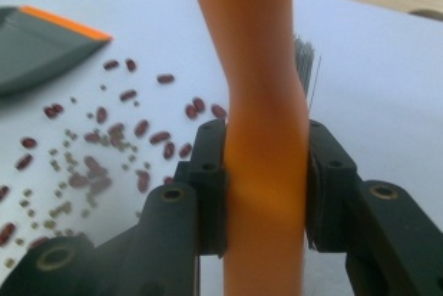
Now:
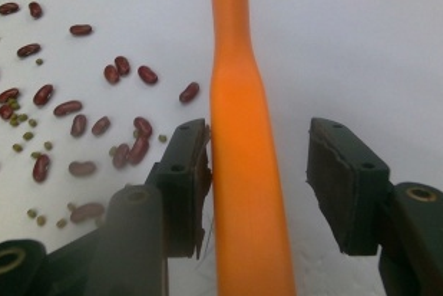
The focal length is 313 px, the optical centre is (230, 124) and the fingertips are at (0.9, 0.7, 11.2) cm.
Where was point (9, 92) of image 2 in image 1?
[115, 126]
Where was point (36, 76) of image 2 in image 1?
[134, 114]
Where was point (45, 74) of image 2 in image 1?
[141, 112]
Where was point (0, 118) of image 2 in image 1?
[111, 145]
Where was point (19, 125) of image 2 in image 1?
[124, 150]
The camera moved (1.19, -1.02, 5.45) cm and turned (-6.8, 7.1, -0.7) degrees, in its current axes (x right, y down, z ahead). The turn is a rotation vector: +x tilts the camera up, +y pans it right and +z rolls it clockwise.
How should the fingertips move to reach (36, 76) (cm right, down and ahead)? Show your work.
In image 1: (134, 114)
Lens distortion: small
Without the rotation = (134, 114) rotated by (6.8, -7.1, 0.7) degrees = (89, 74)
Parallax in x = 89 - 36 = 53 px
Pixels from centre = 89 - 230 = -141 px
Depth = (focal length · move right - pixels from centre · move ahead) / parallax = (313 · 1.19 - (-141) · 5.45) / 53 = (372.47 - (-768.45)) / 53 = 1140.92 / 53 = 21.5 cm
Right of the camera ≈ -13.5 cm
Down from the camera ≈ -3.3 cm
From the fingertips = (right, down, depth) - fingertips = (-13.5, -3.3, 21.5) - (0.9, 0.7, 11.2) = (-14.4, -4.0, 10.3) cm
Between the fingers? no
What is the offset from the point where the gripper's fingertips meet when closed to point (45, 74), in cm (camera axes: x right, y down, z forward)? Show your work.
In image 1: (141, 112)
Lens distortion: small
Without the rotation = (141, 112) rotated by (6.8, -7.1, 0.7) degrees = (96, 72)
Parallax in x = 96 - 45 = 51 px
Pixels from centre = 96 - 230 = -134 px
Depth = (focal length · move right - pixels from centre · move ahead) / parallax = (313 · 1.19 - (-134) · 5.45) / 51 = (372.47 - (-730.3)) / 51 = 1102.77 / 51 = 21.6 cm
Right of the camera = (x - centre x) · depth / focal length = (45 - 230) · 21.6 / 313 = -12.8 cm
Down from the camera = (y - centre y) · depth / focal length = (74 - 124) · 21.6 / 313 = -3.5 cm
From the fingertips = (right, down, depth) - fingertips = (-12.8, -3.5, 21.6) - (0.9, 0.7, 11.2) = (-13.7, -4.2, 10.4) cm
Between the fingers? no
